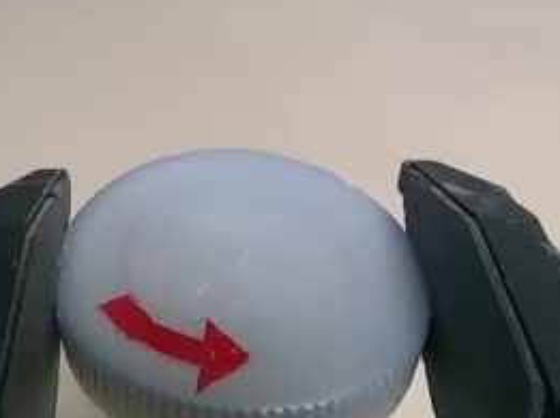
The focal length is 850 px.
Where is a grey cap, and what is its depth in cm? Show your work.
Position in the image: (243, 303)
Edge pixels: (60, 277), (426, 338)
Apparent size = sqrt((426 - 60)**2 + (338 - 277)**2) = 371 px
Physical size ~ 5.0 cm
Depth = focal length * physical size / apparent size = 850 * 5.0 / 371 = 11.5 cm
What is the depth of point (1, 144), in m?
0.48
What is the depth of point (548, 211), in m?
0.39
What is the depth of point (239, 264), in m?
0.12
